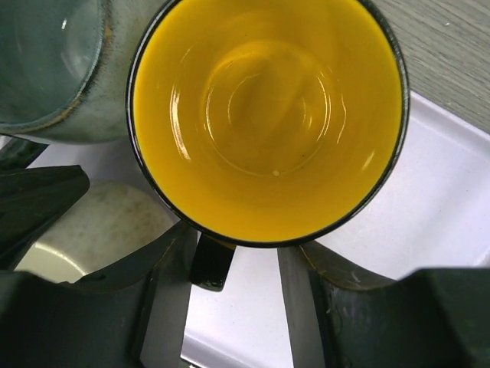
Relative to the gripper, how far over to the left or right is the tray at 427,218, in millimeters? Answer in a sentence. Taken left-right from the claw, the tray at 427,218 is located 116 mm right.
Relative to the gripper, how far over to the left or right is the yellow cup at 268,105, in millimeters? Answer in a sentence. Taken left-right from the claw, the yellow cup at 268,105 is located 15 mm right.
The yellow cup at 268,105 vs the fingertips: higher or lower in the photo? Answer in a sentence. In the photo, the yellow cup at 268,105 appears higher than the fingertips.
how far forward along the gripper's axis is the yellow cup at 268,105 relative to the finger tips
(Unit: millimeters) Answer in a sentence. The forward distance from the fingertips along the gripper's pointing direction to the yellow cup at 268,105 is 41 mm.
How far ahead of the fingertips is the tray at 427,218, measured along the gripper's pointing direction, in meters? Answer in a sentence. In the pointing direction, the distance still to close between the jaws and the tray at 427,218 is 0.02 m.
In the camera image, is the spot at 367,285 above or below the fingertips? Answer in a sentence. The spot at 367,285 appears below the fingertips in the camera image.
